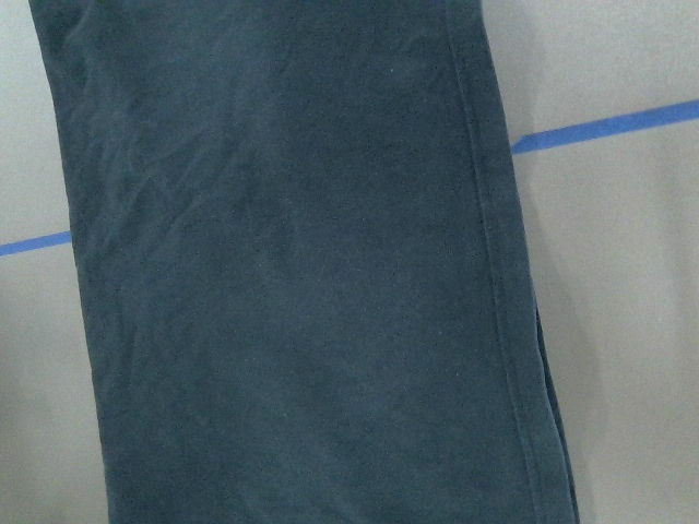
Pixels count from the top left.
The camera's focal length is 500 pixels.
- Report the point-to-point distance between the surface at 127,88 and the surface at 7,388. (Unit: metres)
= 0.308
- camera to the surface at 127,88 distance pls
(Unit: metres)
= 0.392
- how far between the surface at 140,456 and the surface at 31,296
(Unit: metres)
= 0.183
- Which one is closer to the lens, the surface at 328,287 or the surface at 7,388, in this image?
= surface at 328,287
